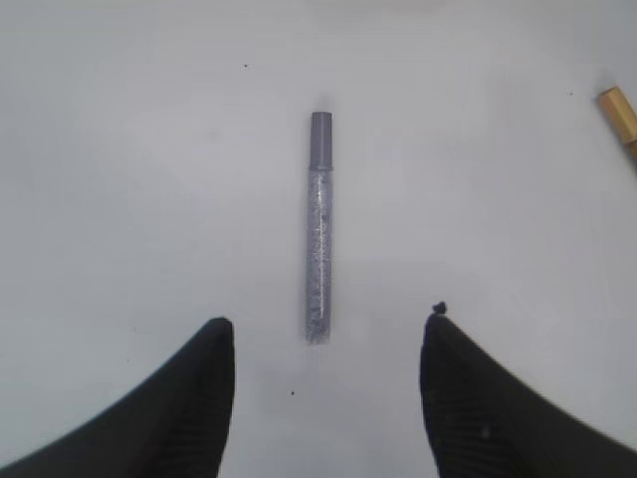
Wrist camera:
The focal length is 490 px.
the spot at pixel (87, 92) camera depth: 0.266 meters
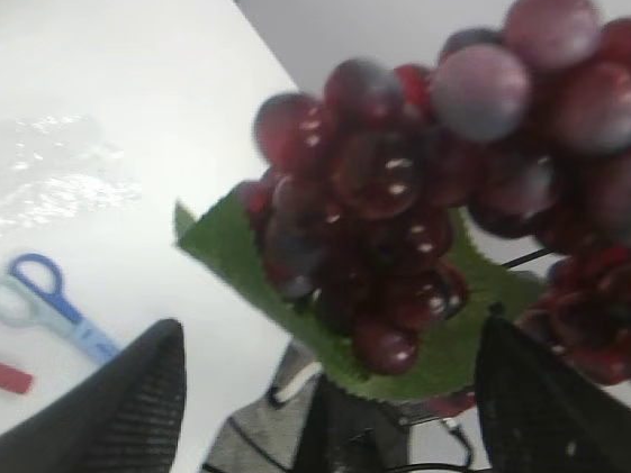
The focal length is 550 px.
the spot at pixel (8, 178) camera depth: 0.367 meters
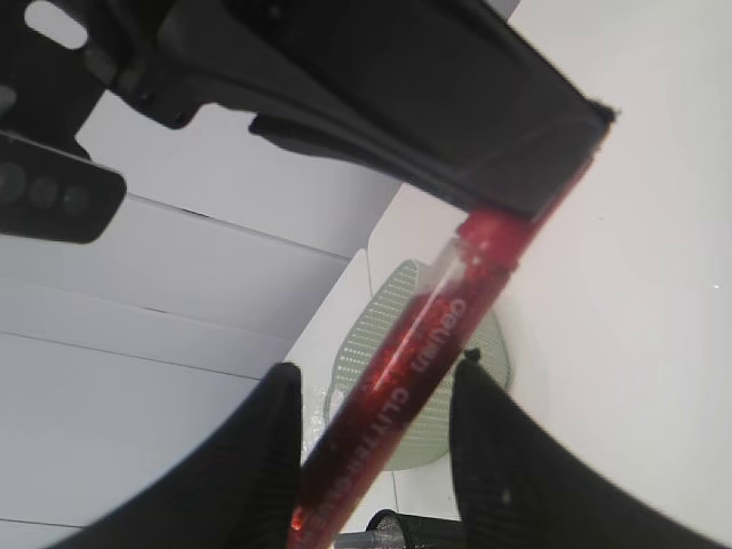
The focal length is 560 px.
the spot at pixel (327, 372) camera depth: 0.915 meters
